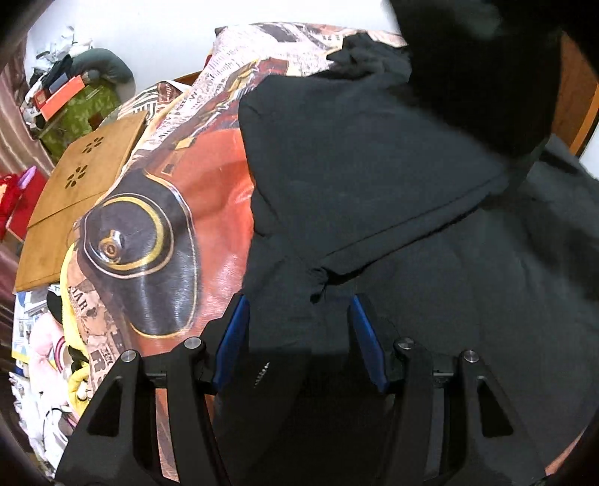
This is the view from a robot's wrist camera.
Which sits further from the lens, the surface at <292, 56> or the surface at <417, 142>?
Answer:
That would be the surface at <292, 56>.
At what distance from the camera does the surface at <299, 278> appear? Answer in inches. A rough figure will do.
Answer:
Its depth is about 5 inches.
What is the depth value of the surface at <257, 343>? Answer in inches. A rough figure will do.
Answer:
Looks like 4 inches.
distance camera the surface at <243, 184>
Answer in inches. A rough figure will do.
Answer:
Roughly 7 inches.
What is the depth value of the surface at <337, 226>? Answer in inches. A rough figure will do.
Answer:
About 5 inches from the camera.
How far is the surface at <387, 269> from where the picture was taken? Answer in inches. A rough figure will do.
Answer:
5 inches.
